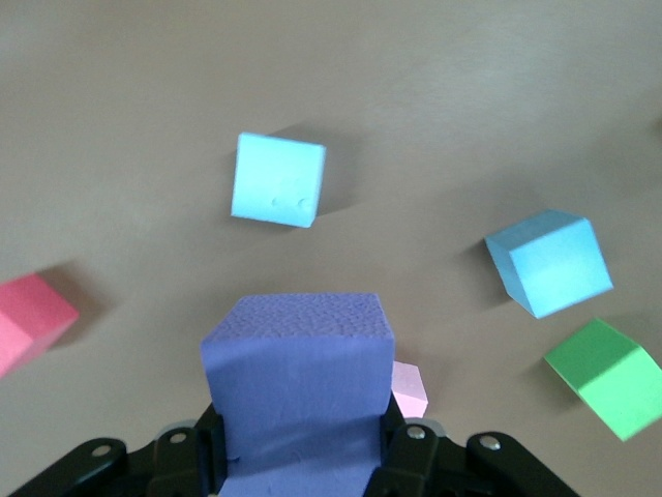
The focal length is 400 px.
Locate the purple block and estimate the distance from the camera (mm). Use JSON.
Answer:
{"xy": [300, 393], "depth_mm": 122}

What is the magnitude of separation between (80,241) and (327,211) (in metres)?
0.232

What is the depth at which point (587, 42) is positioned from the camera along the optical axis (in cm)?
31.6

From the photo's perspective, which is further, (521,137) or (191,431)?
(521,137)

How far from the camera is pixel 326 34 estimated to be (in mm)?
323

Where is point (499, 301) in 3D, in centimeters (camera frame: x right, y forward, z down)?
(15.3, 36.8, 4.8)

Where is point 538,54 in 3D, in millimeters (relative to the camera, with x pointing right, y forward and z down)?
(165, 320, -158)

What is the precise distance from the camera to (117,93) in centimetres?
33.9

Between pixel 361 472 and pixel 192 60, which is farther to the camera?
pixel 192 60

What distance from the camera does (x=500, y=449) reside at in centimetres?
10.2

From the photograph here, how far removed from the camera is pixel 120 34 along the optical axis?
328 millimetres

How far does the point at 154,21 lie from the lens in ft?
1.066

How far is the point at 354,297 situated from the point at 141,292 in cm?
28.8

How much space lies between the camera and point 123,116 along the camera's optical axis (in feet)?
1.124

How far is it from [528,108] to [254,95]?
8.96 inches

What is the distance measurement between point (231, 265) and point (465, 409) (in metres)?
0.268

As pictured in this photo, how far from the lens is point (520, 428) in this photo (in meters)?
0.396

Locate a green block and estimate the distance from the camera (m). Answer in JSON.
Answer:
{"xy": [605, 378], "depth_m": 0.319}

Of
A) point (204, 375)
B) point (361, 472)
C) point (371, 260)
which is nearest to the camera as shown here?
point (361, 472)
